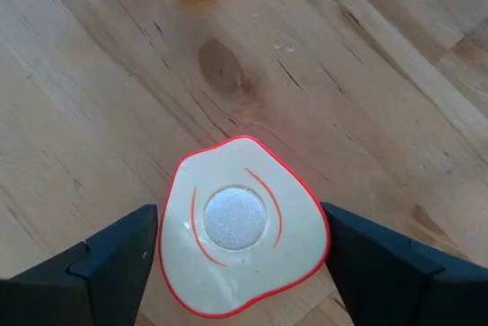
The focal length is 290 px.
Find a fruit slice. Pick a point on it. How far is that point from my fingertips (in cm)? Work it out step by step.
Where the fingertips would meet: pixel (241, 213), depth: about 10.9 cm
Fruit slice: pixel (245, 240), depth: about 9.4 cm
Forward = object depth - fingertip depth = 9.4 - 10.9 = -1.5 cm
Right of the fingertips: about 0.0 cm
Down from the fingertips: about 0.6 cm
Total distance = sqrt(forward^2 + right^2 + down^2) = sqrt((-1.5)^2 + 0.0^2 + 0.6^2) = 1.6 cm
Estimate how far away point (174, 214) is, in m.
0.10
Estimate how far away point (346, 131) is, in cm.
12.2
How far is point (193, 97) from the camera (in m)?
0.13
